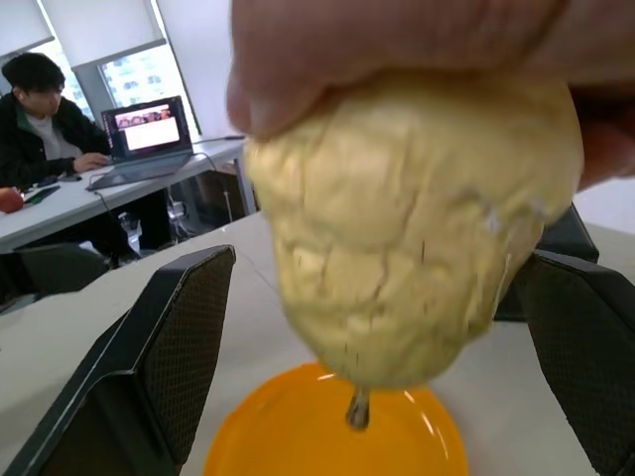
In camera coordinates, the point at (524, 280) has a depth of 87 mm.
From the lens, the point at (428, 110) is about 66 mm away.
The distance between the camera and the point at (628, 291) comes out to 69 mm.
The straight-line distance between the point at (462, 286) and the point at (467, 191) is 19 mm.
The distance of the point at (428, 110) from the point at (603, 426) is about 62 mm.
